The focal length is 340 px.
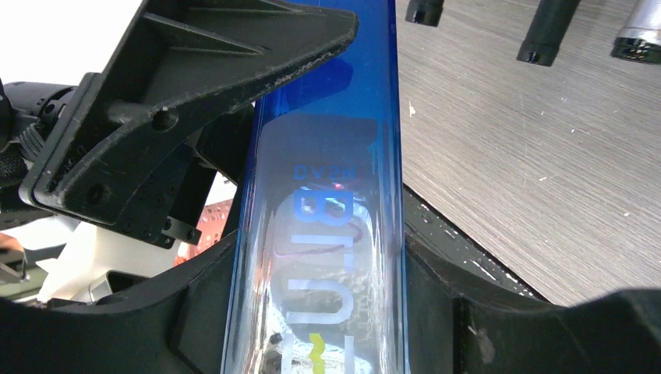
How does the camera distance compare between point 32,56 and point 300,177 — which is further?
point 32,56

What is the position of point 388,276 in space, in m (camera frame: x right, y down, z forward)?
(0.021, 0.028, 0.112)

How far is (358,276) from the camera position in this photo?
0.365ft

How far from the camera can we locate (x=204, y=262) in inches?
3.85

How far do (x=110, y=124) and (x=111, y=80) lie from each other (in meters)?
0.015

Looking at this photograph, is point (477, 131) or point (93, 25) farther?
point (93, 25)

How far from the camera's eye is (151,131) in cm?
11.3

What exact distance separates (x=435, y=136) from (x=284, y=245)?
39.7cm

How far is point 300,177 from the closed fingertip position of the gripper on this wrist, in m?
0.034

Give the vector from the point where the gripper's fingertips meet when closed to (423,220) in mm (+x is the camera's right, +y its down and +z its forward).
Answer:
(148, 25, 352)

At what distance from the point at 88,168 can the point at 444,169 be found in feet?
1.407

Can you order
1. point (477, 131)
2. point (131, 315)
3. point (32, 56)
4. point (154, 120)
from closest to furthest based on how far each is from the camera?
point (131, 315) → point (154, 120) → point (477, 131) → point (32, 56)

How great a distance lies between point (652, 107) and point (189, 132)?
15.33 inches

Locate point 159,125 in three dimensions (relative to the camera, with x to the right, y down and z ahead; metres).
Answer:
(-0.058, -0.023, 0.116)

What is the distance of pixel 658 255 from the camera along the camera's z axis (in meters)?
0.315

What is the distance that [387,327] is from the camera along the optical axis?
0.349 ft

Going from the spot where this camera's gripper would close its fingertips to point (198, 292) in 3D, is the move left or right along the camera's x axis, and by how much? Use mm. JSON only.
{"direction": "left", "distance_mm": 30}

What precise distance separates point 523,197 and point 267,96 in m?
0.364

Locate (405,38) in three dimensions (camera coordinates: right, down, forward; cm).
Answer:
(11.1, -21.4, 47.0)

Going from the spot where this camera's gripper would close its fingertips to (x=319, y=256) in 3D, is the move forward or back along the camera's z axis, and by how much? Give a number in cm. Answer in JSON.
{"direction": "back", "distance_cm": 3.6}

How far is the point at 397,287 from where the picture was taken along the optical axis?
11.1 cm

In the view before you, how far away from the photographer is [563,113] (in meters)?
0.348

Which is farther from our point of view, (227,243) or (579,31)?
(579,31)

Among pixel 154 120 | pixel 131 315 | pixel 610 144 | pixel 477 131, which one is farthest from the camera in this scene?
pixel 477 131

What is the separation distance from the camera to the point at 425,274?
0.095 m

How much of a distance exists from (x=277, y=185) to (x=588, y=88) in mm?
359

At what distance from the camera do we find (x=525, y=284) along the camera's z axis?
41.1 centimetres
